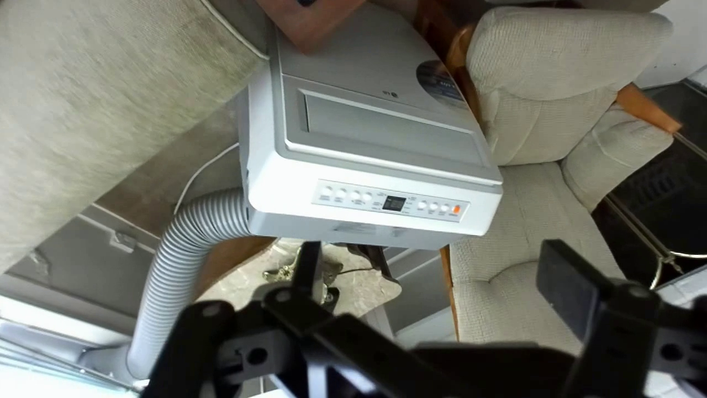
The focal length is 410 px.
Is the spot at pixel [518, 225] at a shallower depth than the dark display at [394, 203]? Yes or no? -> no
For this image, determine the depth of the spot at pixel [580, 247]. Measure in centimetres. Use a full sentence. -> From the viewpoint of this photo, the spot at pixel [580, 247] is 122.2 cm away.
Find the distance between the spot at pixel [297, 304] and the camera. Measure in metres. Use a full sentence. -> The camera sees the spot at pixel [297, 304] at a depth of 0.111 m.
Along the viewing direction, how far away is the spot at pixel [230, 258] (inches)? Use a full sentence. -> The range from the camera to the spot at pixel [230, 258] is 47.6 in.
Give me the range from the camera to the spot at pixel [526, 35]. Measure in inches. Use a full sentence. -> The spot at pixel [526, 35] is at a depth of 40.1 in.
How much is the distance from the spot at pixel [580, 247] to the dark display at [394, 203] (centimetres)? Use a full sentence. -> The estimated distance from the dark display at [394, 203] to the spot at pixel [580, 247] is 80.2 cm.
